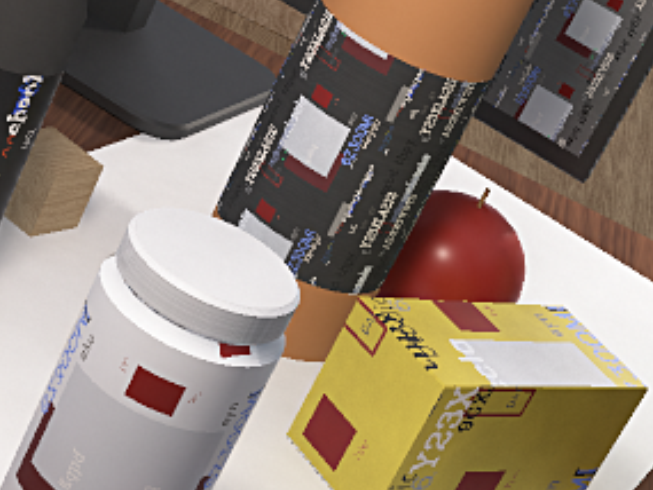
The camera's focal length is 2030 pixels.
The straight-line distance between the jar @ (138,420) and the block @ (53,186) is 296 mm.
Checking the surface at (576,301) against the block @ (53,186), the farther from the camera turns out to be the surface at (576,301).
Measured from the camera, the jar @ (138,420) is 656 mm away.
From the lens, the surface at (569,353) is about 901 mm away.
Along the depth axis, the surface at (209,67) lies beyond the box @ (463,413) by 366 mm.
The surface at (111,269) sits 666 mm from the camera.
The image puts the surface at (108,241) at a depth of 974 mm.
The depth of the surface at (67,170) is 936 mm.
